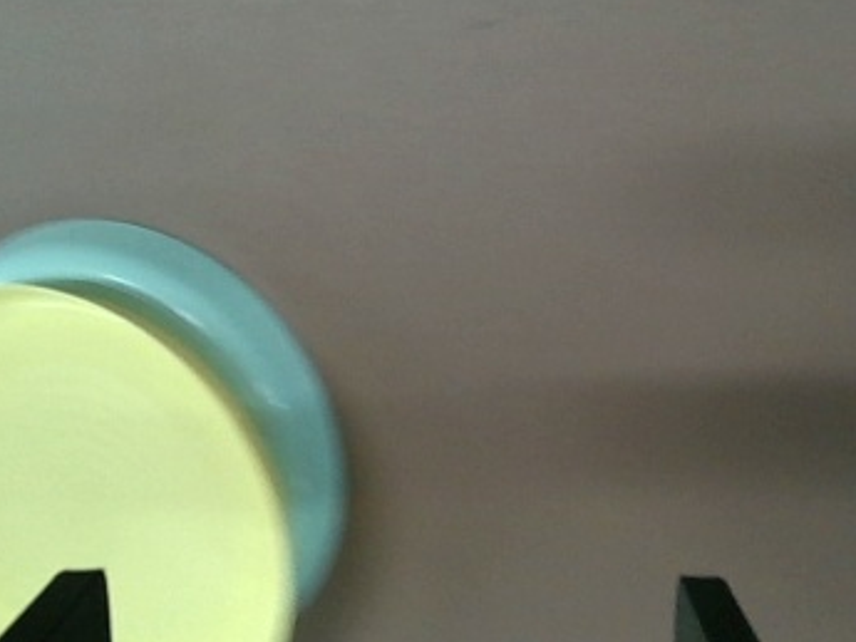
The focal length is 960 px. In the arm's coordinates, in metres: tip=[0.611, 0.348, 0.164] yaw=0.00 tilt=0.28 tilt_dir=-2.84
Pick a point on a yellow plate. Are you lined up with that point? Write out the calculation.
Yellow plate: at (28, 439)
Going straight down, the gripper lands at: (563, 332)
Gap right in the picture: about -0.184 m
Gap up in the picture: about -0.040 m
Picture right, in the arm's axes = (cos(yaw), sin(yaw)) = (cos(0.00), sin(0.00)) = (1.000, 0.000)
Picture up, in the arm's axes = (-sin(yaw), cos(yaw)) = (0.000, 1.000)
Move = gap right * picture right + gap up * picture up = -0.184 * (1.000, 0.000) + (-0.040) * (0.000, 1.000) = (-0.184, -0.040) m
Goal = tip + move = (0.611, 0.348) + (-0.184, -0.040) = (0.427, 0.308) m
Distance to move = sqrt((-0.184)^2 + (-0.040)^2) = 0.188 m
Lined up (within 0.02 m)? 0.188 >= 0.02, so no
